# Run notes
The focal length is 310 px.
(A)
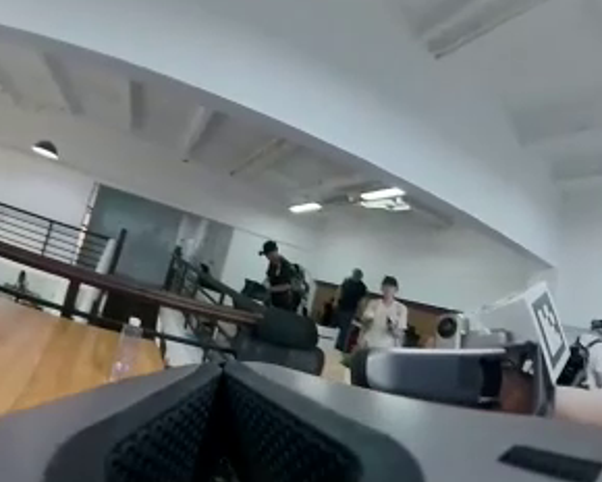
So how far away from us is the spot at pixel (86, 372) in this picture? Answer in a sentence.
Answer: The depth of the spot at pixel (86, 372) is 2.6 feet.
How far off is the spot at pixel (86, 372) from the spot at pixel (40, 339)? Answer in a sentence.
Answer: The spot at pixel (40, 339) and the spot at pixel (86, 372) sit about 0.8 feet from each other.
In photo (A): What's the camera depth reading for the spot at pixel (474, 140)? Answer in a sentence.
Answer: The spot at pixel (474, 140) is at a depth of 8.3 feet.
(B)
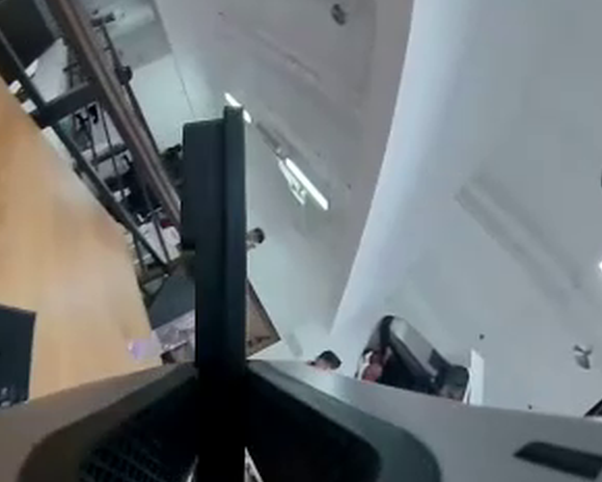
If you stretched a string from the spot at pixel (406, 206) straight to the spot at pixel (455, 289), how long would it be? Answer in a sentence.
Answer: The 3D distance between the spot at pixel (406, 206) and the spot at pixel (455, 289) comes to 5.7 feet.
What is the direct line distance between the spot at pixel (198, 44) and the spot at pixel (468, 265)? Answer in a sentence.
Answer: Going straight from the spot at pixel (198, 44) to the spot at pixel (468, 265) covers 19.3 feet.
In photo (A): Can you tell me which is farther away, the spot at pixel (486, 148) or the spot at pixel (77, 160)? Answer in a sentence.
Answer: Comparing how far the spot at pixel (486, 148) and the spot at pixel (77, 160) are from the camera, the farther is the spot at pixel (77, 160).
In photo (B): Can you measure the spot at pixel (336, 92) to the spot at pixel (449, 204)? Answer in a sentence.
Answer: A string stretched from the spot at pixel (336, 92) to the spot at pixel (449, 204) would measure 5.9 feet.
